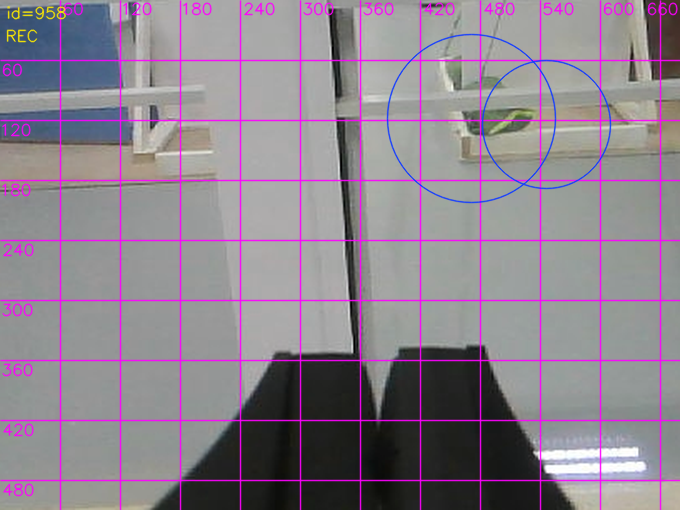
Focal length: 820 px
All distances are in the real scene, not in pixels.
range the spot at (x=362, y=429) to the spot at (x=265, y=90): 42 cm
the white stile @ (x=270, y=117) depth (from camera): 51 cm
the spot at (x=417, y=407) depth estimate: 10 cm
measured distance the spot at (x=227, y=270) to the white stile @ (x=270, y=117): 12 cm
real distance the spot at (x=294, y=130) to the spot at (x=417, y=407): 43 cm
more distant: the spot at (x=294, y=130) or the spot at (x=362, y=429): the spot at (x=294, y=130)
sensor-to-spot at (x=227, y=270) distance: 58 cm
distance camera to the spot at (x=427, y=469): 9 cm
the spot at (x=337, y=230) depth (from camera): 54 cm
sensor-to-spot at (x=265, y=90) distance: 50 cm
